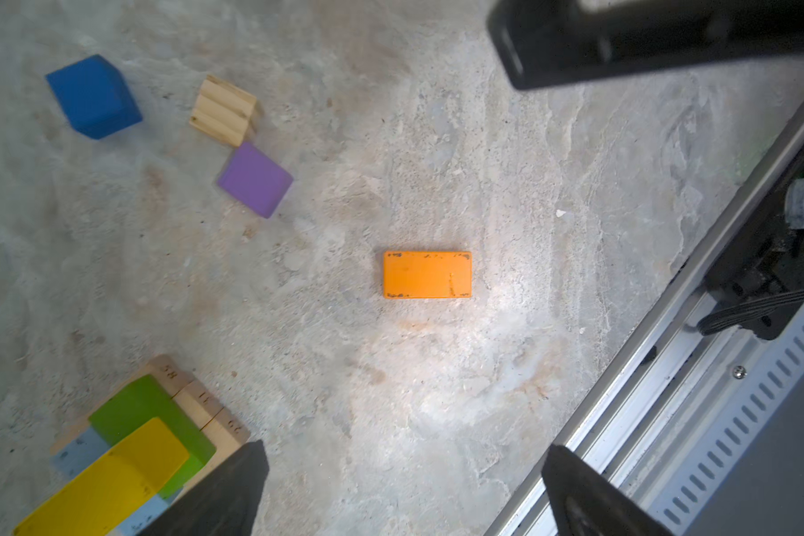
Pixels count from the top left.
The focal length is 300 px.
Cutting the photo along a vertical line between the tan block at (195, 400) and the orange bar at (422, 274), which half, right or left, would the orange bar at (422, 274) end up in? right
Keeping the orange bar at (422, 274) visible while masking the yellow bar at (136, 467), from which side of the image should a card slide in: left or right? left
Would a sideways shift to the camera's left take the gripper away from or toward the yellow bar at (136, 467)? toward
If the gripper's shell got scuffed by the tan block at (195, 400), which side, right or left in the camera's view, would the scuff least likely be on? right
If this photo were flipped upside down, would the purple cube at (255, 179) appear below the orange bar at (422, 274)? yes
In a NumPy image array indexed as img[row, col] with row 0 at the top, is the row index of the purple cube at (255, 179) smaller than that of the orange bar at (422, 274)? yes
